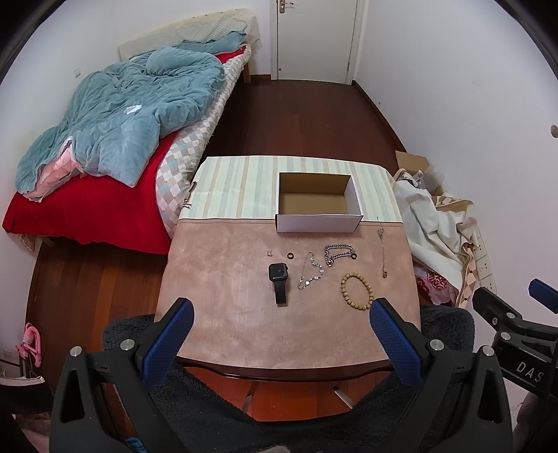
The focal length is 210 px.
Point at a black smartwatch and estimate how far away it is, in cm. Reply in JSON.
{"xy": [278, 271], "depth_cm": 38.9}
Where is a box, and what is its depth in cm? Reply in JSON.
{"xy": [313, 202], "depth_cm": 52.3}
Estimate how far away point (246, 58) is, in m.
1.314
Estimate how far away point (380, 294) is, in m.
0.411
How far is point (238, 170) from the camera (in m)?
0.580
